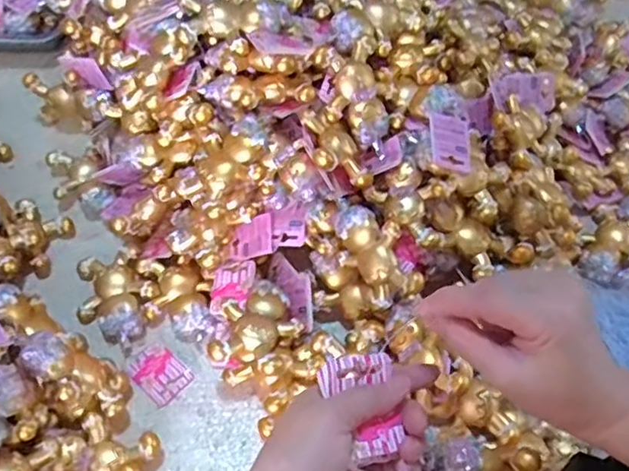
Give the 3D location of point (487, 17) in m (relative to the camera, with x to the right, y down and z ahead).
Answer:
(0.243, -0.307, 0.843)

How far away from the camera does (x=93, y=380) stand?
1.918 feet

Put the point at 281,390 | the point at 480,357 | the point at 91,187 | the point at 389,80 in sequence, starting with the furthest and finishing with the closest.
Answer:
1. the point at 91,187
2. the point at 389,80
3. the point at 281,390
4. the point at 480,357

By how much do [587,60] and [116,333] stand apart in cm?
70.4

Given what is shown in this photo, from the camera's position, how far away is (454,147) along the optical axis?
60.9 cm

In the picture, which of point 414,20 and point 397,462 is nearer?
point 397,462

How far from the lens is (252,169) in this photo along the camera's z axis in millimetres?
606

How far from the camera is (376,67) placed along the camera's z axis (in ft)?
2.168

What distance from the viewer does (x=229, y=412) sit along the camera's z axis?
2.053ft

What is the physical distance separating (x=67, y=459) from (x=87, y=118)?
0.435 metres

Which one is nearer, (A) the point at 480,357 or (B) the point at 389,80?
(A) the point at 480,357

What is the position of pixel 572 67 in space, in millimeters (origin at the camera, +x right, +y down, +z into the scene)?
(366, -239, 847)

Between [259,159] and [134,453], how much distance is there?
305 millimetres

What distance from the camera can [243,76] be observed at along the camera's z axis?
65.0cm

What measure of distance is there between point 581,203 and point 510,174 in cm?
17.7

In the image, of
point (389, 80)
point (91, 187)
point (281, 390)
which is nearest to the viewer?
point (281, 390)

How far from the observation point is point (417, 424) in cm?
35.9

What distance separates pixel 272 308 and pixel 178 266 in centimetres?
12.9

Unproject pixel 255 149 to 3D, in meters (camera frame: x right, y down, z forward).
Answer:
(-0.059, -0.087, 0.616)

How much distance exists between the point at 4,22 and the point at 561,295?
86.4 cm

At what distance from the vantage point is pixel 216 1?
2.118 feet

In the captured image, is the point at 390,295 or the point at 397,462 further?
the point at 390,295

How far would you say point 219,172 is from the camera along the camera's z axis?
61.5cm
